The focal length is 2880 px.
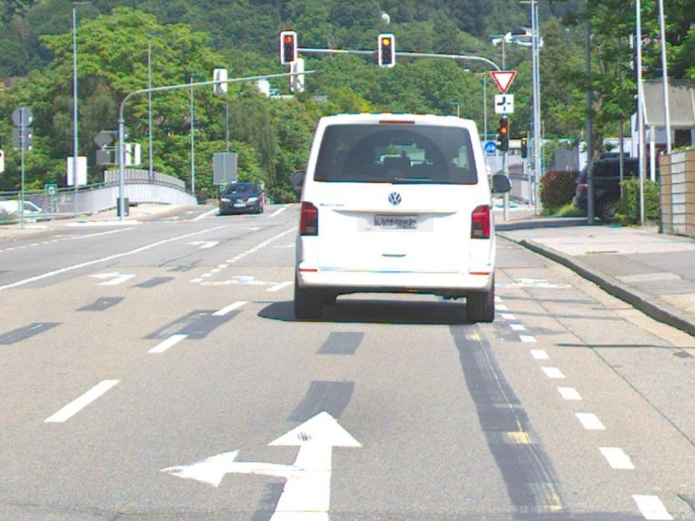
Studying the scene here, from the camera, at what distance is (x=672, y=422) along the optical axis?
18338 millimetres

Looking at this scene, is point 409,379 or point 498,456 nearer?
point 498,456

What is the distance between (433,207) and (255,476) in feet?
38.2

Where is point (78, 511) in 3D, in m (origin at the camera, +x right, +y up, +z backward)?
(-1.24, -1.15, -13.39)

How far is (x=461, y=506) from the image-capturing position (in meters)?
13.8

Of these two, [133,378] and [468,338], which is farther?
[468,338]

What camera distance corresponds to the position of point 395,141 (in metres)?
26.3

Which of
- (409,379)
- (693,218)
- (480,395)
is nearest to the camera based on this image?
(480,395)

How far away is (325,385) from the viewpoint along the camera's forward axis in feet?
67.9

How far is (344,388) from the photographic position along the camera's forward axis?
20.4 m

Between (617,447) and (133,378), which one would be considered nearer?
(617,447)

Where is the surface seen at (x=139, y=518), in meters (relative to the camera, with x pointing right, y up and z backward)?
(-0.93, -1.15, -13.07)

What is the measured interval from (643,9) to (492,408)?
5645 centimetres

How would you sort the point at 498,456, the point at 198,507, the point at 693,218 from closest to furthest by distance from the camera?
1. the point at 198,507
2. the point at 498,456
3. the point at 693,218

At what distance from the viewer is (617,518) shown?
13.4 m

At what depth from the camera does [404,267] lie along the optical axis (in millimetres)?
26191

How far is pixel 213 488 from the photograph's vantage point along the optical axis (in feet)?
47.1

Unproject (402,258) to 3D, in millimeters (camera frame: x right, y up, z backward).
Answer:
(503, 19, -26176)

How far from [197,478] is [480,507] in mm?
1740

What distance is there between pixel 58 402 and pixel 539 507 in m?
6.30

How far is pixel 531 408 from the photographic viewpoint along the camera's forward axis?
18962mm

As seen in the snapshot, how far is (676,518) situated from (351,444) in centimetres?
340

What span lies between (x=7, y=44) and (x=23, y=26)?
52.7 inches
